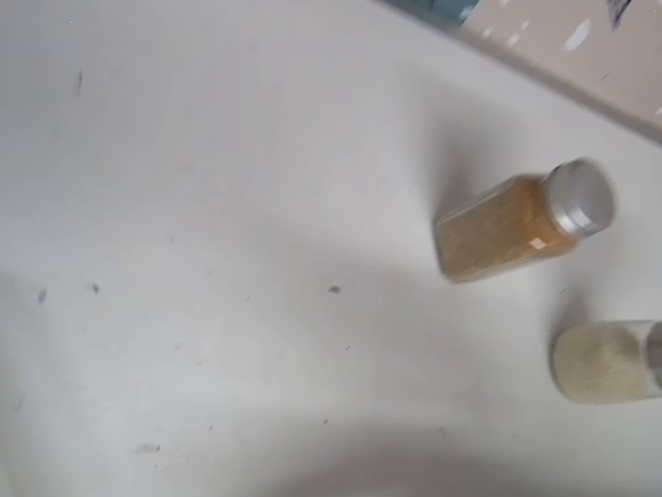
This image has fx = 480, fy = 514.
**Let me know the depth of the spice jar at (528, 221). Report lengths in cm. Just the number.**
29.3

**What's the minimum gripper opening that fits around the spice jar at (528, 221)? Report lengths in cm. Just the number.**
4.9

**How long do you think the spice jar at (528, 221) is? Report lengths in cm. Just the number.**
11.8

